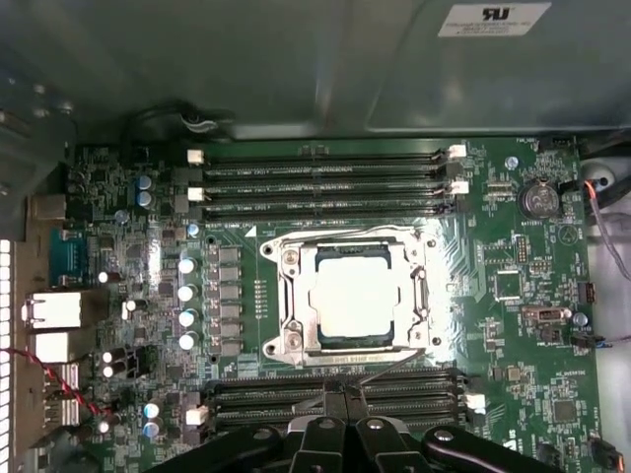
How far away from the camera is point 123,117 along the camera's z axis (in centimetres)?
19.1

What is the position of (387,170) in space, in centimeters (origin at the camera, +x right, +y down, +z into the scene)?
(4.3, -4.1, 22.6)

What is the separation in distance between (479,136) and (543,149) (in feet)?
0.132

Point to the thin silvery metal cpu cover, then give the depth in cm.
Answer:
(291, 302), 21.6 cm

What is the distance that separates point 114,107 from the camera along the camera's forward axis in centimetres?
17.9

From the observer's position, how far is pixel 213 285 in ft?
0.719

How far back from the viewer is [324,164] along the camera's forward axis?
0.736 ft

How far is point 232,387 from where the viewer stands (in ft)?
0.699

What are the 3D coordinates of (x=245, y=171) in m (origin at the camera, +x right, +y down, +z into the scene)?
(-0.039, -0.040, 0.224)

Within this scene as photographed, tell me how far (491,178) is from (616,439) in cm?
17.9

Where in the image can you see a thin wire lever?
[392, 367]

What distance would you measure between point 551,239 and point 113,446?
0.277m

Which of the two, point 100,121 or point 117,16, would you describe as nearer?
point 117,16

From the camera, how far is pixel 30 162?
158 mm

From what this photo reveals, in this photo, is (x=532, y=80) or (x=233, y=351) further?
(x=233, y=351)

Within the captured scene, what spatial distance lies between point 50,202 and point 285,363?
0.147 meters

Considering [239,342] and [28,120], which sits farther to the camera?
[239,342]

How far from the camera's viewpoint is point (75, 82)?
15.3cm

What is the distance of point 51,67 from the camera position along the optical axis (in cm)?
14.2
